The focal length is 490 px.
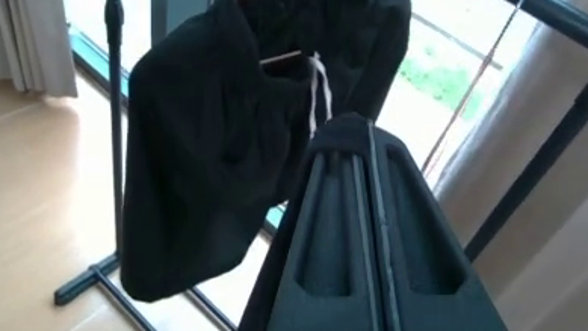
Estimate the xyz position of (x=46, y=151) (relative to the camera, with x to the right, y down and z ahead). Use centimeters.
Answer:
(-81.0, -4.4, 164.1)

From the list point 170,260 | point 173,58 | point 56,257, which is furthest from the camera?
point 56,257

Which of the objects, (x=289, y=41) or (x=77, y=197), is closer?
(x=289, y=41)

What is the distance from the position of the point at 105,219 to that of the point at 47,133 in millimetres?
434

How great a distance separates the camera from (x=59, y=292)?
129.1cm

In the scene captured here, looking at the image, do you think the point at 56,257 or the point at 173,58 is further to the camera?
the point at 56,257

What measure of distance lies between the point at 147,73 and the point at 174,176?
15.7cm

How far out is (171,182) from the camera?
0.638m

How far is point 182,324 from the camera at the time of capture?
4.354 feet

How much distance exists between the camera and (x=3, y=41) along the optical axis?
1.704 metres

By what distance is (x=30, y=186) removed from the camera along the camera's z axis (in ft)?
5.030

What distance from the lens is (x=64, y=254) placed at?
4.576 feet

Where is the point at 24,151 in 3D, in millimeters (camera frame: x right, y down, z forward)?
(-871, -44, 1627)

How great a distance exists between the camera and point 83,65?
1.908 m

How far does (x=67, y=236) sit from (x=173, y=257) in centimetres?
84.1

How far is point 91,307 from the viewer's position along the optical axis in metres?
1.306

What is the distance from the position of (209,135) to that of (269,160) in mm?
105

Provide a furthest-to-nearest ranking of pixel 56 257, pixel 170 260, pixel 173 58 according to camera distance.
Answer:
pixel 56 257 > pixel 170 260 > pixel 173 58

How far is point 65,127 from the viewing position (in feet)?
5.680

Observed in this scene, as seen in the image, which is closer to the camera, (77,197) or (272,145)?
(272,145)

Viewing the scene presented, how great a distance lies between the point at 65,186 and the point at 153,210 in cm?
103.6

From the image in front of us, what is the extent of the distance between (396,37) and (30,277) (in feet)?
3.872

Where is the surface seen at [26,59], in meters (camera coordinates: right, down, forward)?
(-0.922, -0.366, 1.729)
